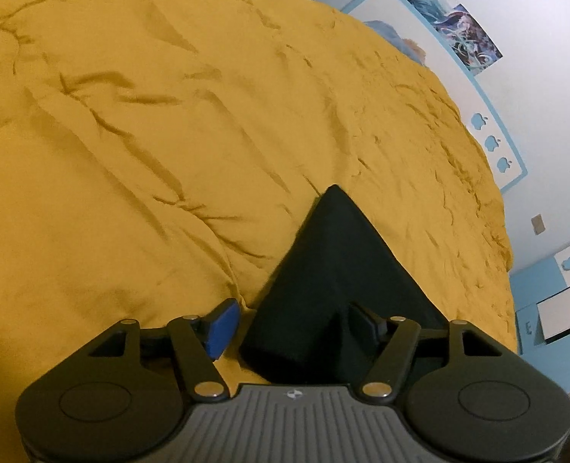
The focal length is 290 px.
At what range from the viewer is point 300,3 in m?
0.505

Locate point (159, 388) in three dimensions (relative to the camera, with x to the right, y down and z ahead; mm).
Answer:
(-32, 39, 60)

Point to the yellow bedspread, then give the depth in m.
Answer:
(147, 144), 0.163 m

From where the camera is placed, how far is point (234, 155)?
204 mm

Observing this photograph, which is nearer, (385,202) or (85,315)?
(85,315)

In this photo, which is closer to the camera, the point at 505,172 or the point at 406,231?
the point at 406,231

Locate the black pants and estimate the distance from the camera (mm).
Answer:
(331, 273), 198 mm

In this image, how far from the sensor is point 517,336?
155.6 cm

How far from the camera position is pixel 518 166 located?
156.9 cm

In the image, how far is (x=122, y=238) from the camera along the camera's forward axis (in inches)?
5.34

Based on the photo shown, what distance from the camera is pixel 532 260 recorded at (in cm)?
187.8

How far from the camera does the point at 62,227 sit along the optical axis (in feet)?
0.381

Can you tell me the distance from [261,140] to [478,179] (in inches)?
54.45

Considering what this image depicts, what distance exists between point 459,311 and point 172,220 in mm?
401

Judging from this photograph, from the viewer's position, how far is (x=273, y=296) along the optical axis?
0.564 feet

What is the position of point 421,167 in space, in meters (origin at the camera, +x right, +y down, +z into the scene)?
(0.292, -0.141, 0.567)

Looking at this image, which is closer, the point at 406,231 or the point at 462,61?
the point at 406,231

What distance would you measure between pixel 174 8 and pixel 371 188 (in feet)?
0.981

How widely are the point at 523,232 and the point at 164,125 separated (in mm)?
2635
